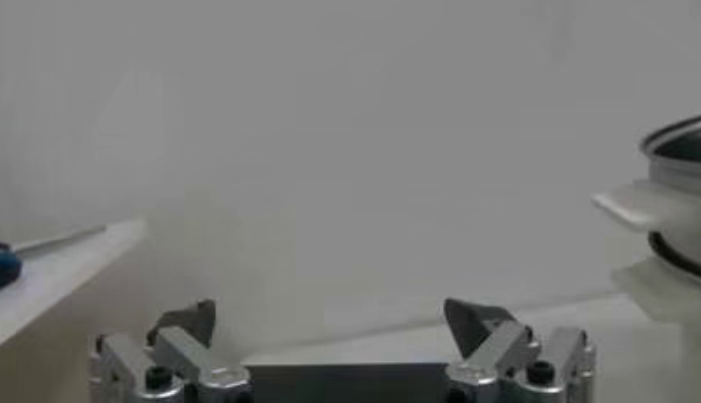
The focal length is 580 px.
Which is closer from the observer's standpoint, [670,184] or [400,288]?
[670,184]

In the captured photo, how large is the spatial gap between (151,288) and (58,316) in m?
0.14

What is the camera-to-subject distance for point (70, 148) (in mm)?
711

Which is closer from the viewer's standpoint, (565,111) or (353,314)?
(565,111)

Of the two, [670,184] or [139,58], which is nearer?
[670,184]

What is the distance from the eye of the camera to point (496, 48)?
2.197 ft

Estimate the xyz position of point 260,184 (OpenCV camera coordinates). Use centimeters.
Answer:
(-11.4, -2.1, 71.2)

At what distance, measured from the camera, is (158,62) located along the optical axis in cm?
68.5

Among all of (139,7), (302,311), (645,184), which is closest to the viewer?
(645,184)

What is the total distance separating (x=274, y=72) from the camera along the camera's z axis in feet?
2.24

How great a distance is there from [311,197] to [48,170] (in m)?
0.35

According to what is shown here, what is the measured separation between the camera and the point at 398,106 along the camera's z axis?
687 mm

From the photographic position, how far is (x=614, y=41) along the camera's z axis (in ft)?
2.18

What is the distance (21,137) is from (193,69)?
0.25 m

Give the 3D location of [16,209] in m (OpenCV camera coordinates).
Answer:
(-0.446, 0.011, 0.731)

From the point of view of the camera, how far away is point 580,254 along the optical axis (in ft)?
2.35

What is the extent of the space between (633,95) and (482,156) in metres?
0.18

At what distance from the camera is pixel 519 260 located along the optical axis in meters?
0.72

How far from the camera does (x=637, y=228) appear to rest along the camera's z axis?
1.209ft

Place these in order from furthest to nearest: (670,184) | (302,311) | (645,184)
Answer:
1. (302,311)
2. (645,184)
3. (670,184)

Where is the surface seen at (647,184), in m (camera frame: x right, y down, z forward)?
(0.203, -0.012, 0.413)

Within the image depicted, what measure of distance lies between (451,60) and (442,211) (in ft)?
0.59

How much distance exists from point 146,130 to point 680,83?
0.63 meters
